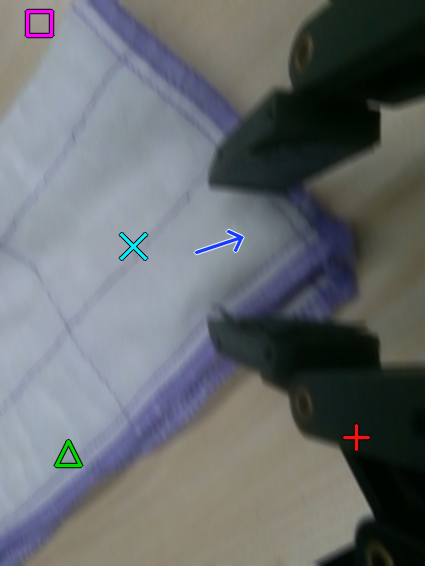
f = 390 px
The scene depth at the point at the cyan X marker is 13.9 centimetres.
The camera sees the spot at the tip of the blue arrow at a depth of 12.4 centimetres.
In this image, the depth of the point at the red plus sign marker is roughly 5.5 centimetres.
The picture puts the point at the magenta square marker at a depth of 15.3 centimetres.
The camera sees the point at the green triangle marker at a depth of 15.0 centimetres.
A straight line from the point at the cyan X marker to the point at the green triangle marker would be 8.6 centimetres long.
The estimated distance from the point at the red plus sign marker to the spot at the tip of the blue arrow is 7.9 centimetres.
